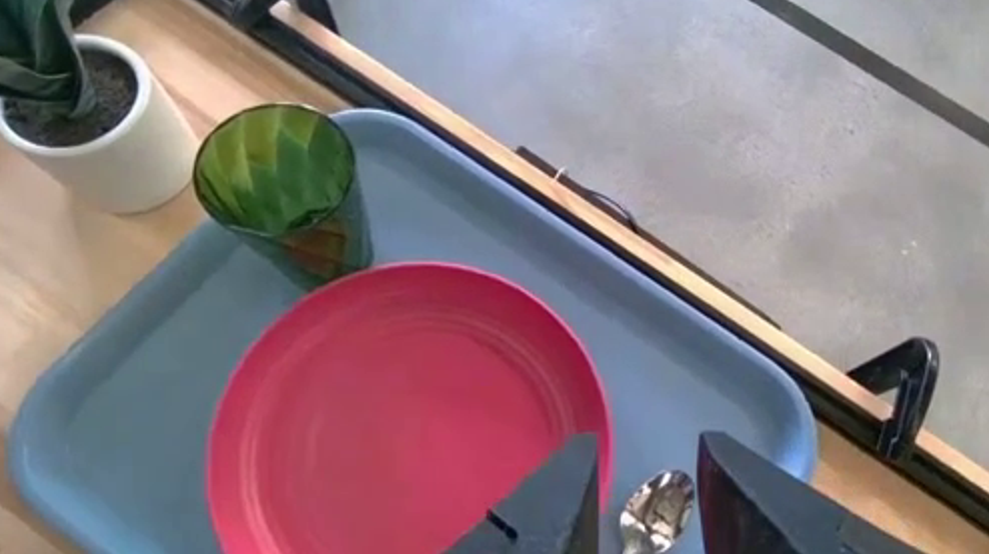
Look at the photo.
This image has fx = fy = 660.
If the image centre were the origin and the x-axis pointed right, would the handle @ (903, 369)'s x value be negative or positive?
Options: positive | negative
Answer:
positive
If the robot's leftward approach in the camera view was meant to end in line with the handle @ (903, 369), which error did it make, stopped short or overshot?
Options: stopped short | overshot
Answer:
overshot
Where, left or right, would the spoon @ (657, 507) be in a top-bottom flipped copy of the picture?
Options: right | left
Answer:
right
